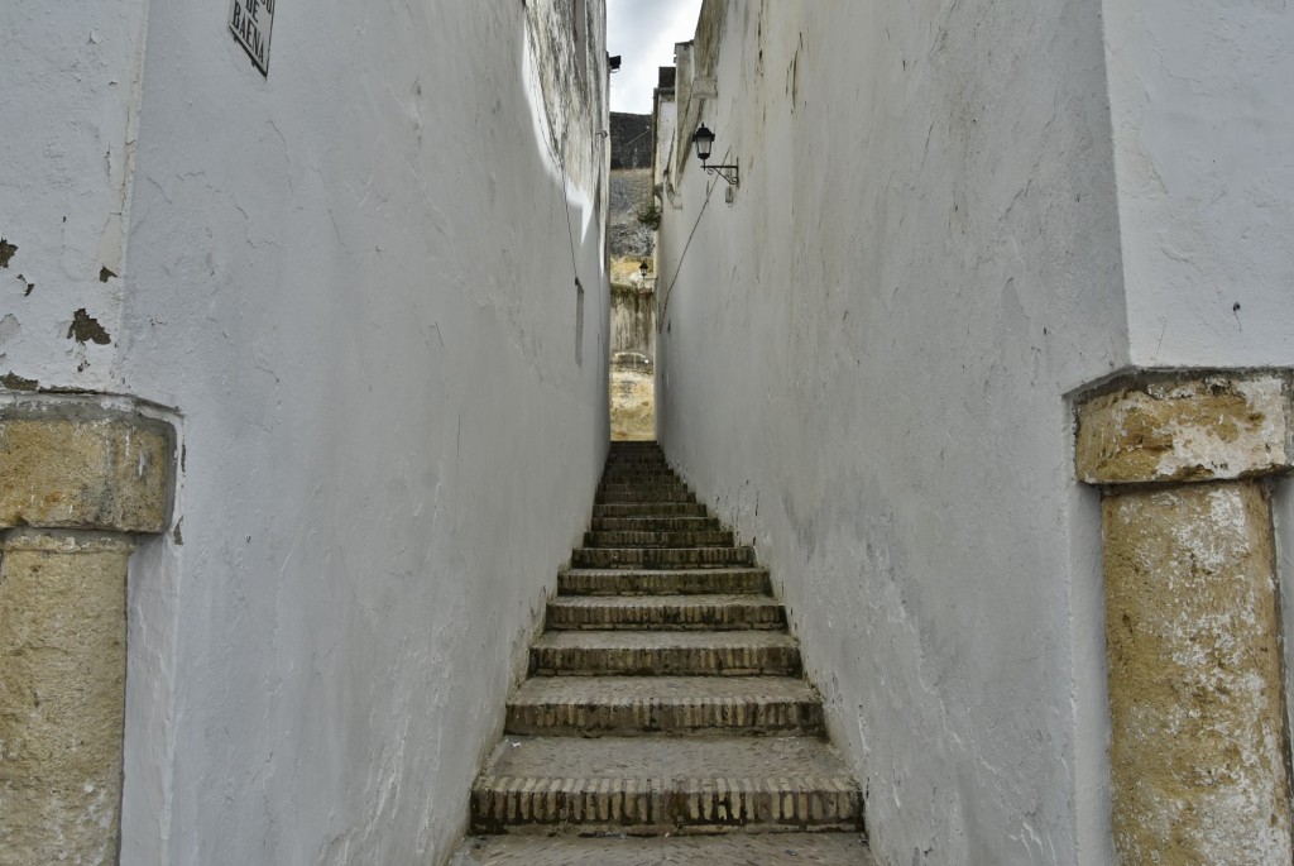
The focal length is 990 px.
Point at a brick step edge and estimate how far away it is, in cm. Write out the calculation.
Position in the image: (665, 803)
Opposite edges: (471, 803), (859, 803)
Apparent size = 859 − 471 = 388 px
Physical size ≈ 134.2 cm
Depth = focal length × physical size / apparent size = 990 × 134.2 / 388 = 342.4 cm
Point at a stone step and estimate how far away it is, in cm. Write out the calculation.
Position in the image: (665, 788)
Opposite edges: (475, 788), (859, 792)
Apparent size = √((859 − 475)² + (792 − 788)²) = 384 px
Physical size ≈ 133.8 cm
Depth = focal length × physical size / apparent size = 990 × 133.8 / 384 = 345.0 cm
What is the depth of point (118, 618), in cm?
169.7
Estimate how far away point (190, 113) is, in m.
1.787
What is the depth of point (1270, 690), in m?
1.891
